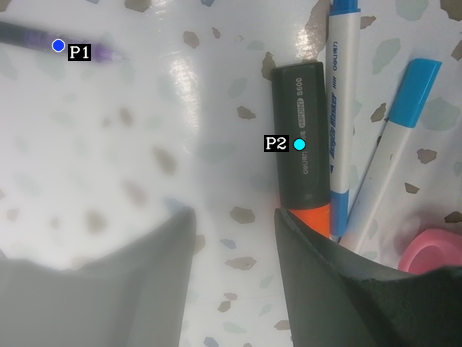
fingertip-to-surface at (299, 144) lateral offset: right by 3.3 cm
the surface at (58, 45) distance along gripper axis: 5.0 cm
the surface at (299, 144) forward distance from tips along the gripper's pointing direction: 2.1 cm
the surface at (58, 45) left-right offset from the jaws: left by 8.2 cm
